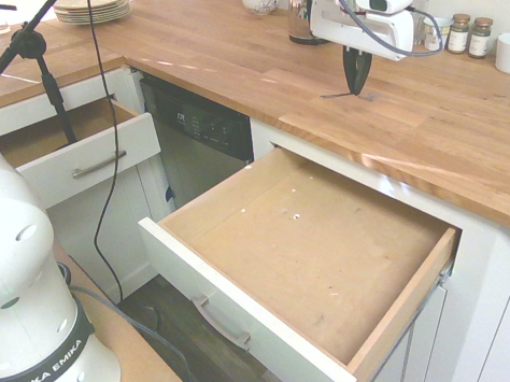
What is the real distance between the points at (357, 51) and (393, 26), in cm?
10.1
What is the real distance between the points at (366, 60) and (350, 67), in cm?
3.7
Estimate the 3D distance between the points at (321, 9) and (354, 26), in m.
0.077
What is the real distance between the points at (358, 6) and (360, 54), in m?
0.097
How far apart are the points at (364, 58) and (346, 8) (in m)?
0.096
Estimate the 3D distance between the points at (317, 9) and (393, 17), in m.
0.163
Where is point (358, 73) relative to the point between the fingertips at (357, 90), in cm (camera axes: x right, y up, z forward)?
-0.2, 2.8, -3.7
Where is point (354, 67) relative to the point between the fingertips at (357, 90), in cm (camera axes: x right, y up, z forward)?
-1.0, 4.0, -3.3
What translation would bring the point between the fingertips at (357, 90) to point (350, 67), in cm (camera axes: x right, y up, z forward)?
-1.7, 4.1, -2.9
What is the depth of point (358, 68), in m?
0.772
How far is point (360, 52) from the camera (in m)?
0.751
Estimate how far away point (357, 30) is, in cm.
72.6
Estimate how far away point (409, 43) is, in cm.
69.3
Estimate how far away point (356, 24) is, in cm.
72.4
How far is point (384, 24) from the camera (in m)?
0.687
